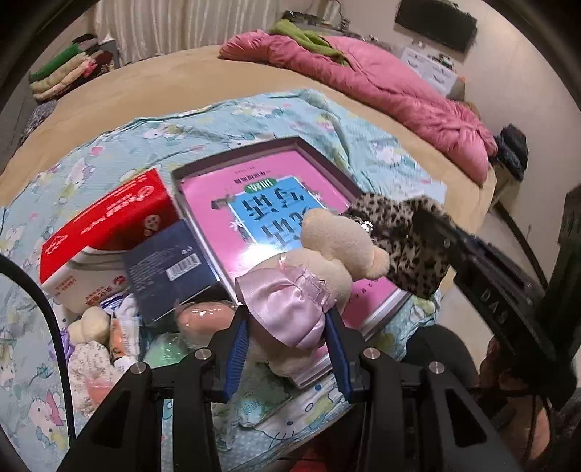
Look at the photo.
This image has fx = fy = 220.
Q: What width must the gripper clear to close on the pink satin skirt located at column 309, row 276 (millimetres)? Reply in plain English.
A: The span of the pink satin skirt located at column 309, row 276 from edge to edge is 47 millimetres.
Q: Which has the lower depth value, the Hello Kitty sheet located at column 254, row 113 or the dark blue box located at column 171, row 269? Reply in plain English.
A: Between the Hello Kitty sheet located at column 254, row 113 and the dark blue box located at column 171, row 269, the one closer to the camera is the dark blue box.
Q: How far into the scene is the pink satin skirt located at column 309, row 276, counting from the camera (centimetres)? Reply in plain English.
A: Measured from the camera, the pink satin skirt located at column 309, row 276 is 11.0 centimetres away.
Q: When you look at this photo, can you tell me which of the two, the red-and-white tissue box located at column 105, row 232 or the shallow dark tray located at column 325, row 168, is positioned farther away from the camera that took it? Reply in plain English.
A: Between the red-and-white tissue box located at column 105, row 232 and the shallow dark tray located at column 325, row 168, the object deeper in the scene is the shallow dark tray.
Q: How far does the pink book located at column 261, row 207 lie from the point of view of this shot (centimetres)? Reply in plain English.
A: The pink book located at column 261, row 207 lies at roughly 28.7 centimetres from the camera.
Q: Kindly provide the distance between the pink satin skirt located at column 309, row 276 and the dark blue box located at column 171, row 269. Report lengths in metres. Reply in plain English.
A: The distance of the pink satin skirt located at column 309, row 276 from the dark blue box located at column 171, row 269 is about 0.122 metres.
